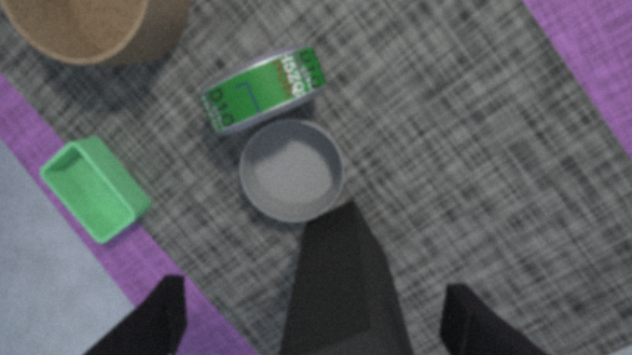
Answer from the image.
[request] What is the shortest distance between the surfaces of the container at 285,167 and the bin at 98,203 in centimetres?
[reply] 10.3 cm
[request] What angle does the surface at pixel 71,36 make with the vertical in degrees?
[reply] 3°
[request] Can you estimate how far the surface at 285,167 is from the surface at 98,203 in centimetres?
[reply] 18.3 cm
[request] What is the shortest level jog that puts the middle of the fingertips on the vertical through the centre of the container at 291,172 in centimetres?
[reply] 3.1 cm
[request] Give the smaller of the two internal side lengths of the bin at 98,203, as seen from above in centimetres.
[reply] 4.3 cm
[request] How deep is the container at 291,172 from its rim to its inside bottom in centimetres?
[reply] 3.1 cm
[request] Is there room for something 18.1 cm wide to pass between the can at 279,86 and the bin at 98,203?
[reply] No
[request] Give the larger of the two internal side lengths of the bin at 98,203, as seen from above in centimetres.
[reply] 7.5 cm
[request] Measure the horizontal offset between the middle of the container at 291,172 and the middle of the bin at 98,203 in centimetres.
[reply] 17.9 cm
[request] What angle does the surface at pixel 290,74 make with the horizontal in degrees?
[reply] 37°
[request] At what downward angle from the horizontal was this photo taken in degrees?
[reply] 74°
